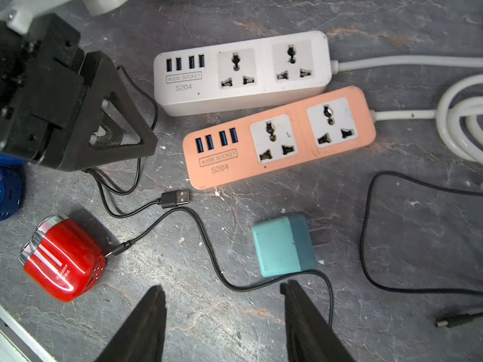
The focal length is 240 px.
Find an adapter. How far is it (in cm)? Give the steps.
Location: (271, 71)
Endpoints: (154, 88), (330, 63)
Span in pixels = √((330 − 154)² + (88 − 63)²) = 178 px
True span ≈ 15.8 cm
Depth = focal length × true span / span in pixels = 240 × 15.8 / 178 = 21.3 cm
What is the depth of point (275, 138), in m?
0.211
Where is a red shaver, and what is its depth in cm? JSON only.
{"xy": [63, 259], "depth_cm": 21.2}
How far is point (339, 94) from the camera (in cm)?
20.3
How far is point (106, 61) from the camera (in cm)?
14.4
